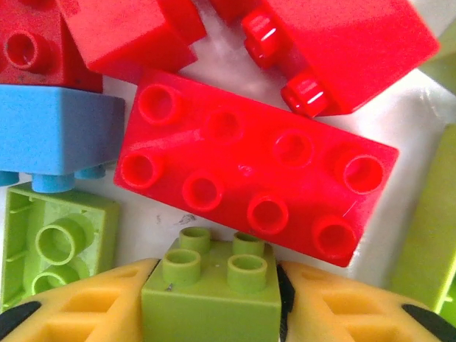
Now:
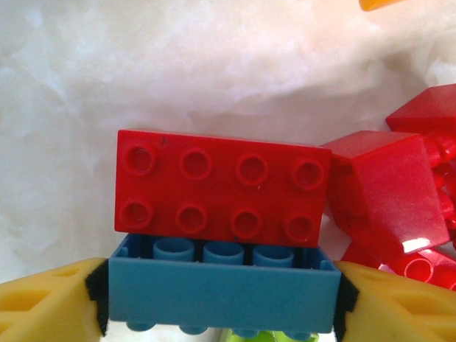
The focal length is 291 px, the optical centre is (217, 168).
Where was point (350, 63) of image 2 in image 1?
out of view
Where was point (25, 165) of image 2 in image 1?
out of view
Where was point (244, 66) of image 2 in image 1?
out of view
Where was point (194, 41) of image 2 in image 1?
out of view
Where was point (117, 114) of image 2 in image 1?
out of view
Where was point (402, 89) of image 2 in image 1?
out of view
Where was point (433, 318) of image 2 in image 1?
on the gripper
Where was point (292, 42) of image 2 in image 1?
out of view
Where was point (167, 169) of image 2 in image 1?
out of view
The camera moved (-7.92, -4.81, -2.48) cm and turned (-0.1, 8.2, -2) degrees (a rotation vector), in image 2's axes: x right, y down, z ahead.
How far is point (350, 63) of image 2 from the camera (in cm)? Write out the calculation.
Same point in image 1: out of view, so can't triangulate
Depth: about 10.0 cm
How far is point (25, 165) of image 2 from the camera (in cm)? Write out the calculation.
Same point in image 1: out of view, so can't triangulate
Depth: about 10.5 cm
